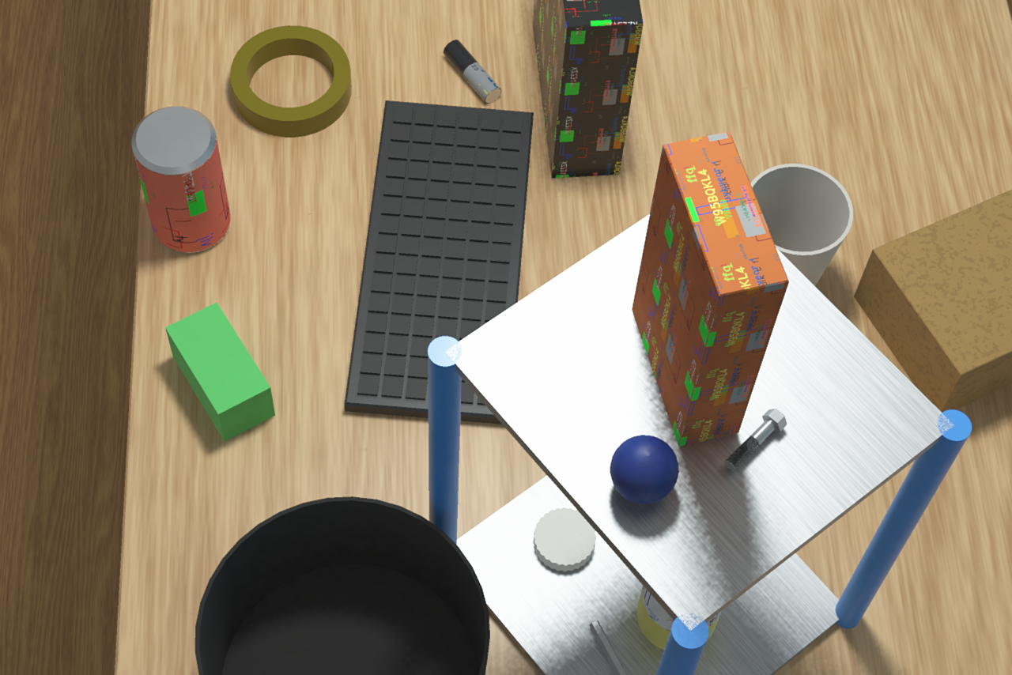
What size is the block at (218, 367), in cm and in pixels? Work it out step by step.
Actual size: about 10.0 cm
Endpoints: (188, 316), (254, 425)
Size in the image = sqrt((254 - 188)^2 + (425 - 316)^2) = 127 px
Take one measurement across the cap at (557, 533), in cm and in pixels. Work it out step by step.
Actual size: about 4.8 cm
Endpoints: (543, 517), (584, 564)
Size in the image = sqrt((584 - 543)^2 + (564 - 517)^2) = 62 px
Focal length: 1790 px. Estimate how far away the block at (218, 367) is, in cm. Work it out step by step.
Distance from the camera = focal length * actual size / size in the image = 1790 * 10.0 / 127 = 140.9 cm
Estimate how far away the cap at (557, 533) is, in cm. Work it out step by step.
Distance from the camera = focal length * actual size / size in the image = 1790 * 4.8 / 62 = 138.6 cm
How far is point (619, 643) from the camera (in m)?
1.325
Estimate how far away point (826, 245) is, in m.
1.450
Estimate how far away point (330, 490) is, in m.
1.389
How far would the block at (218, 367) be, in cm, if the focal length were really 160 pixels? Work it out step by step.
Distance from the camera = focal length * actual size / size in the image = 160 * 10.0 / 127 = 12.6 cm
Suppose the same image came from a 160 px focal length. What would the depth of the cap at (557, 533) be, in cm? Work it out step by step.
Distance from the camera = focal length * actual size / size in the image = 160 * 4.8 / 62 = 12.4 cm
